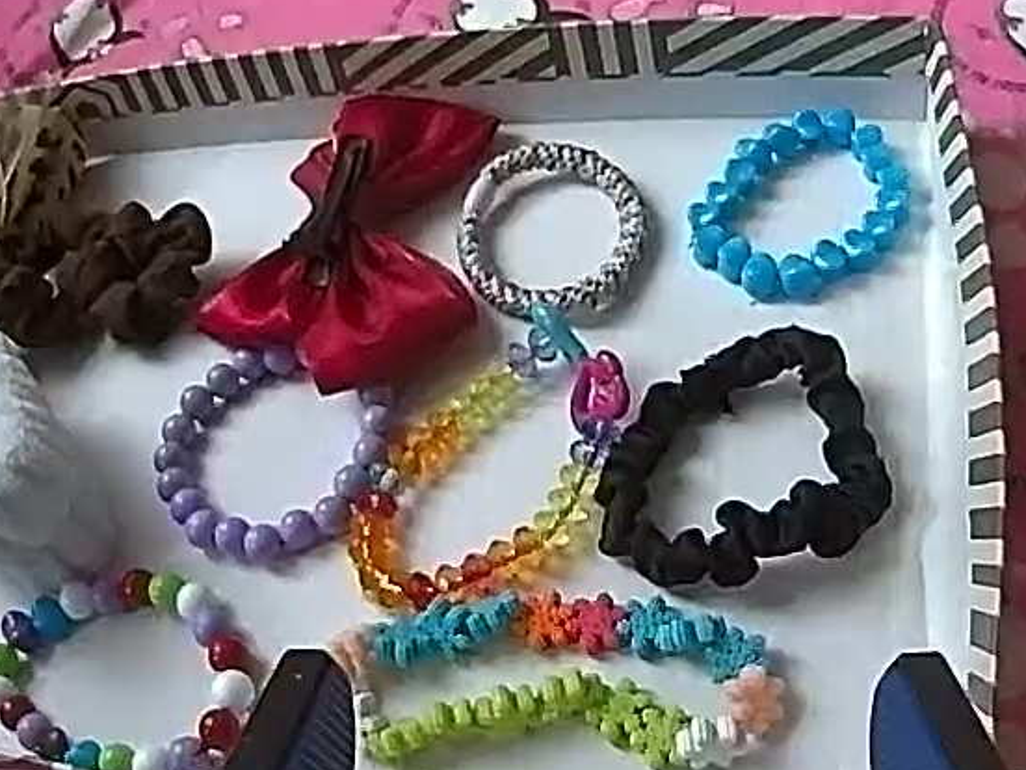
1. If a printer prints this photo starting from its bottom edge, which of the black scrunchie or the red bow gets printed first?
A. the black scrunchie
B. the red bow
A
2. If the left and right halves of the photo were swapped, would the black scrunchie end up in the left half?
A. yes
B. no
A
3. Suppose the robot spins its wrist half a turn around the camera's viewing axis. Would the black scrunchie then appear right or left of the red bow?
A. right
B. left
B
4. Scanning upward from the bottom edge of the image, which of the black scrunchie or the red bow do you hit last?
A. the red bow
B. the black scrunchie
A
